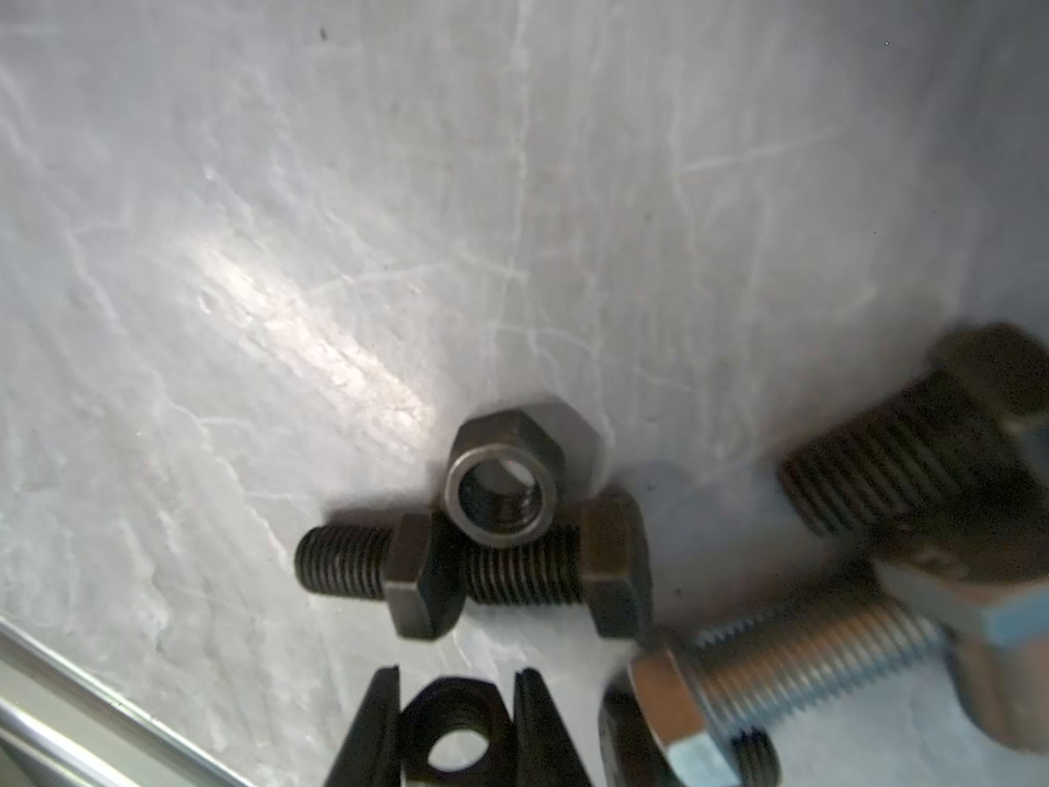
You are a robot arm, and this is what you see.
- Depth to the black nut at (501, 513), please.
- 9.2 centimetres
- With the gripper opened to 0.9 centimetres, will the black nut at (501, 513) fit between the fingers? (yes/no)
- No
- If you measured straight from the black nut at (501, 513) to the dark hex nut at (424, 594) with a ruler, what would you get?
- 2.0 centimetres
- Width across the dark hex nut at (424, 594), please.
- 1.4 centimetres
